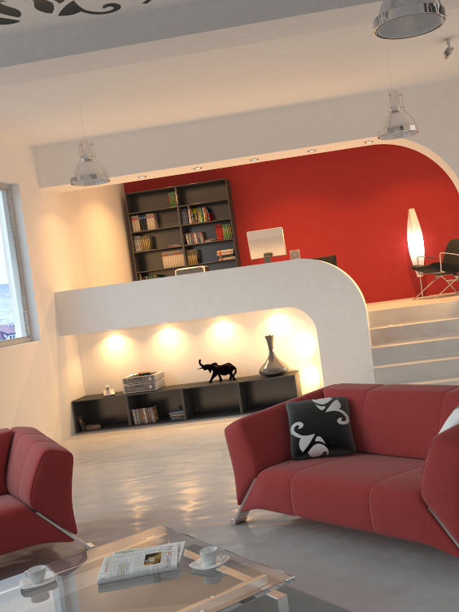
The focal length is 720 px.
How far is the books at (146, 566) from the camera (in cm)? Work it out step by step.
Edges: (100, 569), (182, 553)
Actual size ≈ 38.0 cm
Apparent size = sqrt((182 - 100)^2 + (569 - 553)^2) = 84 px
Depth = focal length * actual size / apparent size = 720 * 38.0 / 84 = 325.7 cm
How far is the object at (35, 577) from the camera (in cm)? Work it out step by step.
Edges: (20, 588), (55, 574)
Actual size ≈ 17.0 cm
Apparent size = sqrt((55 - 20)^2 + (588 - 574)^2) = 38 px
Depth = focal length * actual size / apparent size = 720 * 17.0 / 38 = 322.1 cm
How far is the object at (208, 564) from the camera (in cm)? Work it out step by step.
Edges: (191, 562), (225, 562)
Actual size ≈ 15.1 cm
Apparent size = 225 - 191 = 34 px
Depth = focal length * actual size / apparent size = 720 * 15.1 / 34 = 319.8 cm
